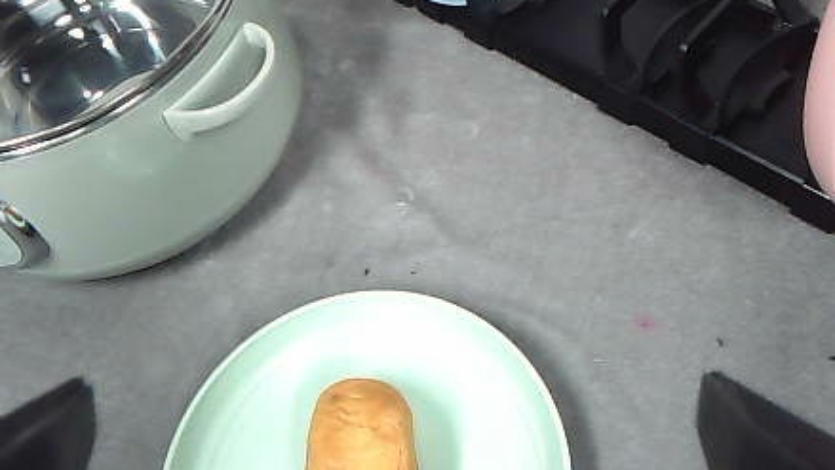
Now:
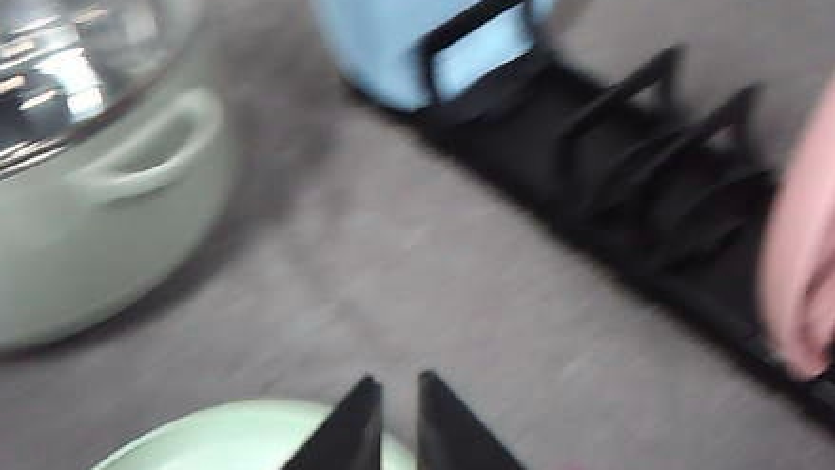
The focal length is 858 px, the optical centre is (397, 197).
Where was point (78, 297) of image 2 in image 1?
[181, 220]
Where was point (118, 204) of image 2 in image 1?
[205, 133]
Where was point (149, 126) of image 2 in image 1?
[220, 58]
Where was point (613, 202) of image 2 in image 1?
[662, 71]
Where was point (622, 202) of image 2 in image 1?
[671, 70]
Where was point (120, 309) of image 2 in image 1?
[218, 226]
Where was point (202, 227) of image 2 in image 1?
[279, 144]
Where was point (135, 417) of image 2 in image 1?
[247, 319]
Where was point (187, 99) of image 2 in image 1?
[249, 29]
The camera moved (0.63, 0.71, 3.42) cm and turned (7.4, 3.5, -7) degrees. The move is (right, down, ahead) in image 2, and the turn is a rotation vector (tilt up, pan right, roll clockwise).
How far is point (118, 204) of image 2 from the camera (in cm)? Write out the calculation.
Match in image 1: (205, 133)
Lens distortion: small
Without the rotation = (205, 133) rotated by (-7.4, -3.5, 7) degrees = (152, 217)
Parallax in x = 152 - 118 = 34 px
Pixels from centre = 152 - 397 = -245 px
Depth = (focal length × move right - pixels from centre × move ahead) / parallax = (858 × 0.63 - (-245) × 3.42) / 34 = (540.54 - (-837.9)) / 34 = 1378.44 / 34 = 40.5 cm
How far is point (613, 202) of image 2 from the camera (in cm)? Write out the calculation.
Match in image 1: (662, 71)
Lens distortion: small
Without the rotation = (662, 71) rotated by (-7.4, -3.5, 7) degrees = (610, 213)
Parallax in y = 213 - 202 = 11 px
Pixels from centre = 213 - 197 = 16 px
Depth = (focal length × move down - pixels from centre × move ahead) / parallax = (858 × 0.71 - 16 × 3.42) / 11 = (609.18 - 54.72) / 11 = 554.46 / 11 = 50.4 cm
